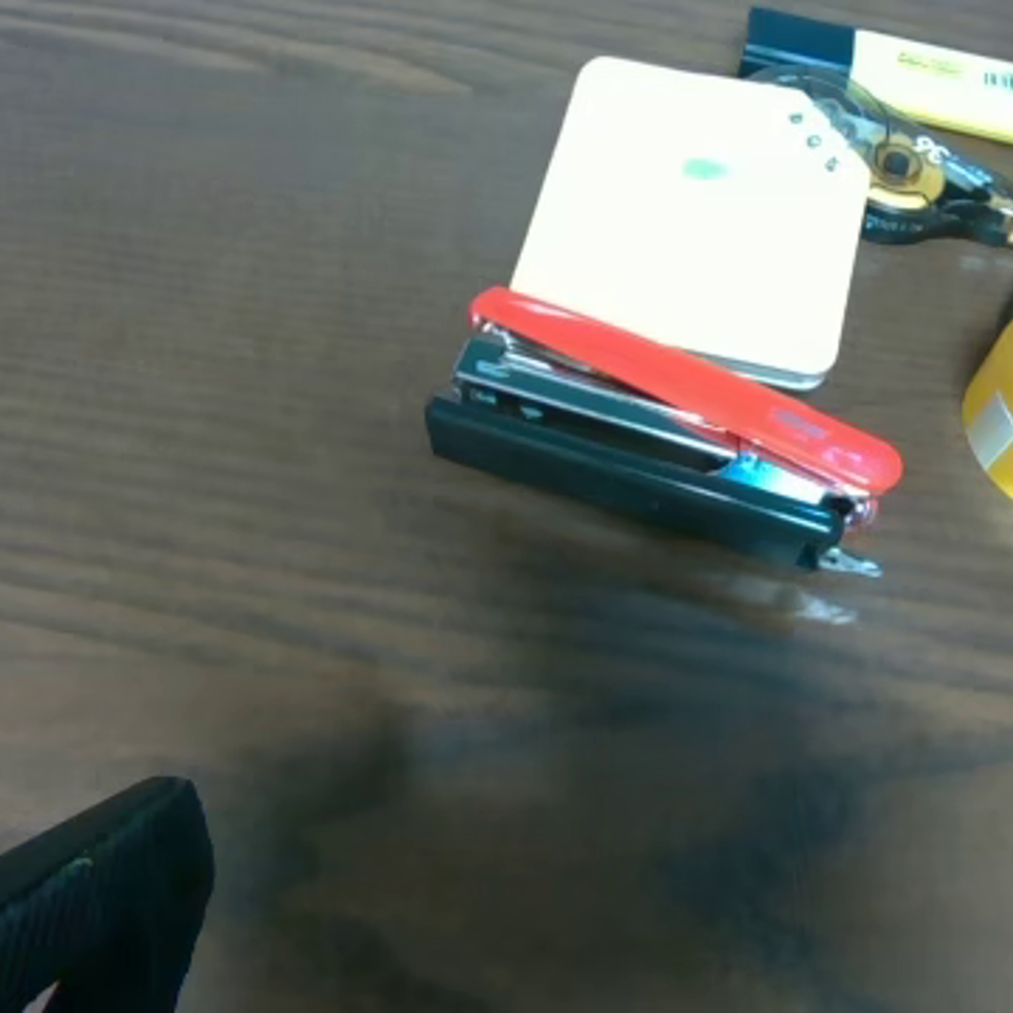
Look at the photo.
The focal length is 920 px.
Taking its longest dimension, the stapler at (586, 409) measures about 0.10 metres.
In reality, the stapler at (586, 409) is 0.04 metres wide.
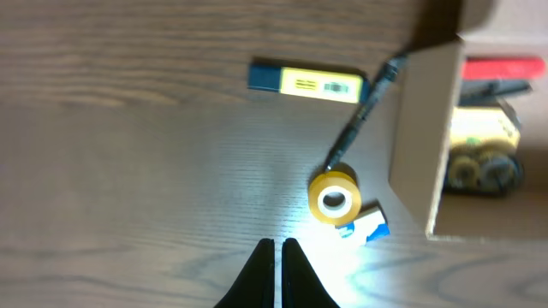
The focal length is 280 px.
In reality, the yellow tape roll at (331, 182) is 0.05 metres wide.
